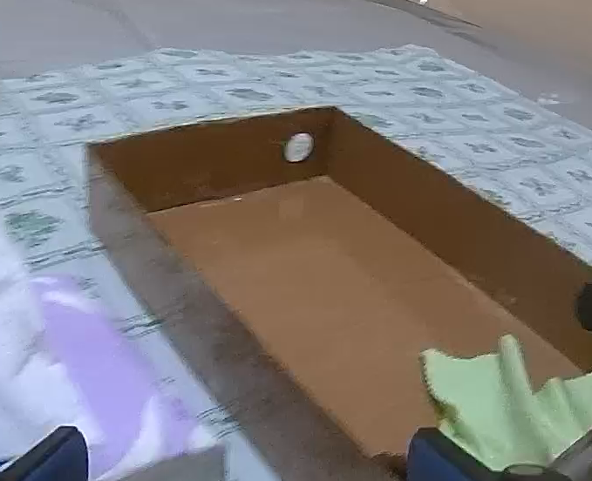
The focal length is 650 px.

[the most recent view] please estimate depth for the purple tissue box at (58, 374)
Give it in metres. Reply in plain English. Estimated at 0.218m.
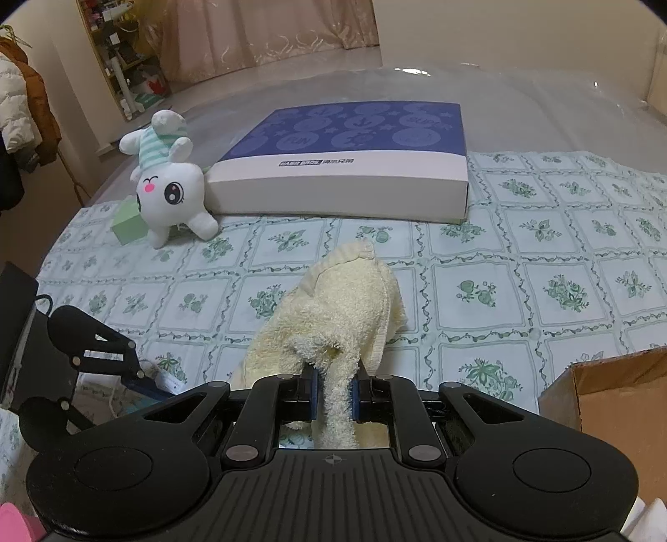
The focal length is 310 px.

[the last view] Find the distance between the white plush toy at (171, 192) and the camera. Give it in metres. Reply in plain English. That's 0.343m.
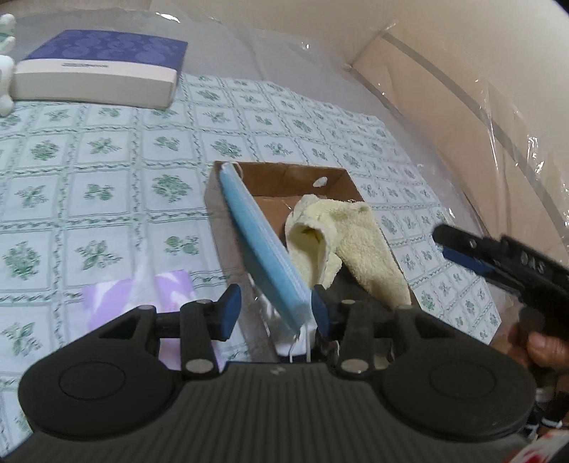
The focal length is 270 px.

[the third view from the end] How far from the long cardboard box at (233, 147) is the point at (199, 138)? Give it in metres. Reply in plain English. roughly 0.032m
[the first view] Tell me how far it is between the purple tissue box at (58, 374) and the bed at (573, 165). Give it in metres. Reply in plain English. About 0.683m, straight-line.
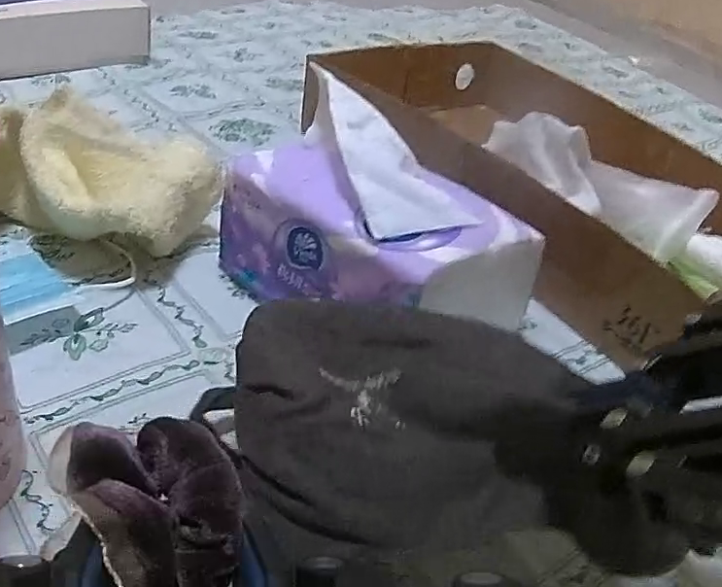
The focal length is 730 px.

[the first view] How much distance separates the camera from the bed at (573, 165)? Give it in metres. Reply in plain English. About 0.737m from the camera.
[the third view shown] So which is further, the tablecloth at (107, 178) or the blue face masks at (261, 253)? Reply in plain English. The tablecloth.
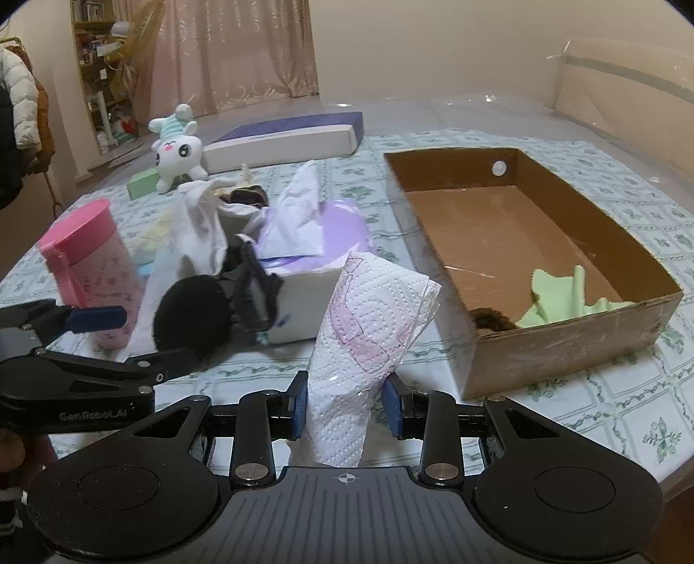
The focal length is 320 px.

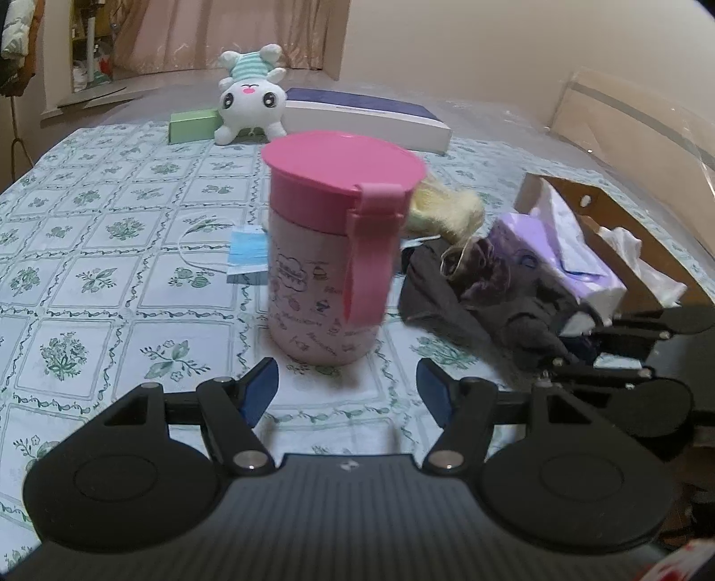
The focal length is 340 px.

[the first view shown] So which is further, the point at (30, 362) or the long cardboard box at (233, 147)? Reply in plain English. The long cardboard box at (233, 147) is the more distant one.
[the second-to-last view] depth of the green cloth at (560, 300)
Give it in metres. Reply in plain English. 0.244m.
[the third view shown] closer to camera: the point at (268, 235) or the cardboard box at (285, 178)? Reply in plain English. It looks like the point at (268, 235) is nearer.
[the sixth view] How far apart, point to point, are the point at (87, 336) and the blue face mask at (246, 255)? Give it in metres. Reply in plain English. Best guess: 0.161m.
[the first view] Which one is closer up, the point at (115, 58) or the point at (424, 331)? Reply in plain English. The point at (424, 331) is closer.
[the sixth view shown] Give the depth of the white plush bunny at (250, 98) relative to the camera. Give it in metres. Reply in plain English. Estimated at 0.480m.
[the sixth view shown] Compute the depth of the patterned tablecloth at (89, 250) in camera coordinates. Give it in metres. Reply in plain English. It's about 0.269m away.
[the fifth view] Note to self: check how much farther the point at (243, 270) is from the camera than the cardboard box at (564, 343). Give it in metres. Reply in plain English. 0.073m farther.
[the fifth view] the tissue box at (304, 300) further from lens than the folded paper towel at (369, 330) Yes.
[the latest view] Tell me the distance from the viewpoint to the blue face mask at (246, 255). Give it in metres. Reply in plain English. Maybe 0.297m.
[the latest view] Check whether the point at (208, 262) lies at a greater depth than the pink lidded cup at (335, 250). Yes.
